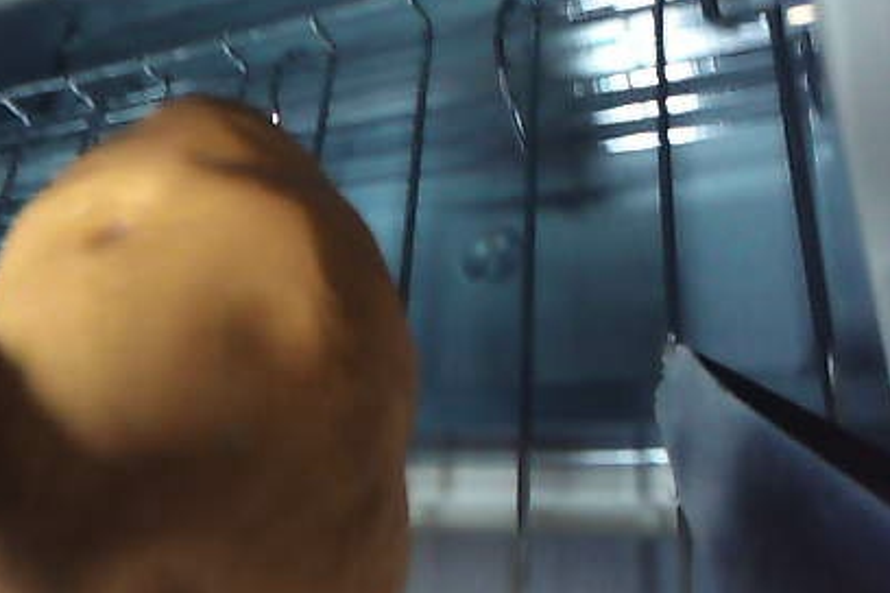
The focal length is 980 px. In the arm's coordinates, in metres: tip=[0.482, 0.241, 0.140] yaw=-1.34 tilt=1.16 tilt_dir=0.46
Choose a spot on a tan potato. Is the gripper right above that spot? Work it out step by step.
Tan potato: pixel (177, 489)
Going straight down, the gripper lands at: (317, 365)
Gap right in the picture: about -0.007 m
Gap up in the picture: about -0.023 m
Picture right, in the arm's axes = (cos(yaw), sin(yaw)) = (cos(-1.34), sin(-1.34)) = (0.229, -0.973)
Picture up, in the arm's axes = (-sin(yaw), cos(yaw)) = (0.973, 0.229)
Move = gap right * picture right + gap up * picture up = -0.007 * (0.229, -0.973) + (-0.023) * (0.973, 0.229) = (-0.024, 0.002) m
New position = tip + move = (0.482, 0.241) + (-0.024, 0.002) = (0.458, 0.243) m
Distance to move = sqrt((-0.024)^2 + 0.002^2) = 0.024 m
Lined up (within 0.02 m)? 0.024 >= 0.02, so no
